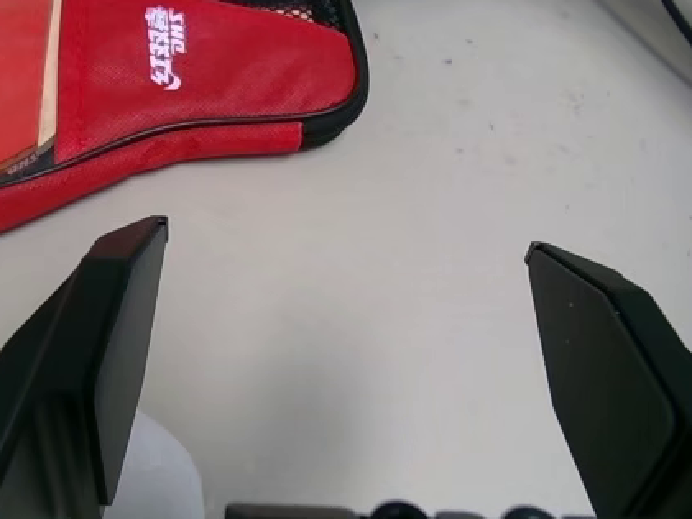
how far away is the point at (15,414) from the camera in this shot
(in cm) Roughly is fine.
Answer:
7cm.
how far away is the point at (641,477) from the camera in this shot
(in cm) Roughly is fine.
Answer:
9cm.
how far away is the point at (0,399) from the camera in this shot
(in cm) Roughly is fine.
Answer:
7cm.
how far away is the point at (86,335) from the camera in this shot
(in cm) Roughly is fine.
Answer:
8cm.
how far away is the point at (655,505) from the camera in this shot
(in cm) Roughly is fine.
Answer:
9cm.
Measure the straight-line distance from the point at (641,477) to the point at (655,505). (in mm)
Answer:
4mm.
